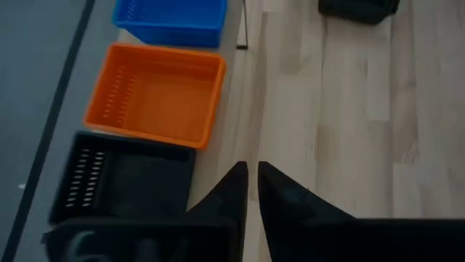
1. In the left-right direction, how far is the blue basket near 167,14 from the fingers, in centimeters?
left 11.8 cm
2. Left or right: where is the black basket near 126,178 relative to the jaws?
left
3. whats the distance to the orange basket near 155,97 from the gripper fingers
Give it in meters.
0.264 m
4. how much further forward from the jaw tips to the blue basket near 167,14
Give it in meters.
0.321 m
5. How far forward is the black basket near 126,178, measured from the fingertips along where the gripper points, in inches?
7.9 in
